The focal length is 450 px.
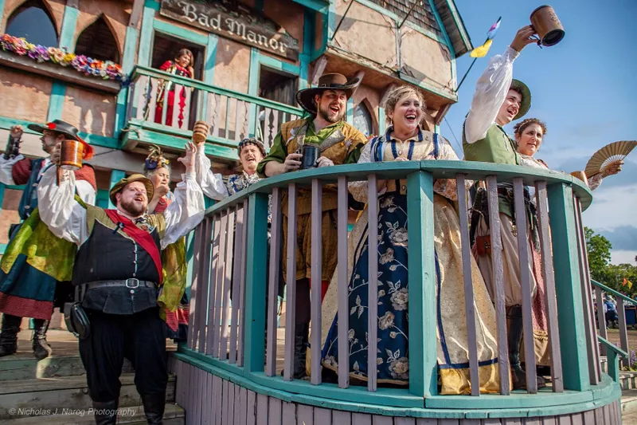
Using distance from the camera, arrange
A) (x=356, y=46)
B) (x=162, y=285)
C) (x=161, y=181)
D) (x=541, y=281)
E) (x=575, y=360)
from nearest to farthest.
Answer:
(x=575, y=360)
(x=541, y=281)
(x=162, y=285)
(x=161, y=181)
(x=356, y=46)

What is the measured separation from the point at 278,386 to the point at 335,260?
81 centimetres

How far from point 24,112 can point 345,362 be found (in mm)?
6795

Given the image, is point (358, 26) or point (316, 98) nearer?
point (316, 98)

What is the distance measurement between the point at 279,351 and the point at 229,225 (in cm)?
193

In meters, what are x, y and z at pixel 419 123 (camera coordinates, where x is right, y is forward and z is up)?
(0.54, 2.43, 0.47)

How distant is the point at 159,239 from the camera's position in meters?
3.12

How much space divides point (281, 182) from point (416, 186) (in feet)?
2.23

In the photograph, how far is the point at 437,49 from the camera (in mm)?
11398

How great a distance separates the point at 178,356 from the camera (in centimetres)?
331

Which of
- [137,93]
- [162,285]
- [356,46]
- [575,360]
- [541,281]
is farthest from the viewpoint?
[356,46]

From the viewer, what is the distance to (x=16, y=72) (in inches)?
260

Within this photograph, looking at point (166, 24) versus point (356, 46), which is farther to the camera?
point (356, 46)

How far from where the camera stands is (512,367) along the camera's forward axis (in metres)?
2.25

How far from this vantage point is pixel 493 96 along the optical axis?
7.44 ft

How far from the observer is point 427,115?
11.5 m

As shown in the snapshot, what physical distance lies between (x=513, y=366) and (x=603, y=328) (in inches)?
83.0

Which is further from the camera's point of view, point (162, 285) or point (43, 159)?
point (43, 159)

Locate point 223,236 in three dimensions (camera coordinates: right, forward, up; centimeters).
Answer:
(-63, 301, -16)

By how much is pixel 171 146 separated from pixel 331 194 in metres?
5.16

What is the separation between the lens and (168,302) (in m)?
2.98

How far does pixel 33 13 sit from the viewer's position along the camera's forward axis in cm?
711

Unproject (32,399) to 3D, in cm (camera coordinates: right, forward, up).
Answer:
(-175, 278, -114)
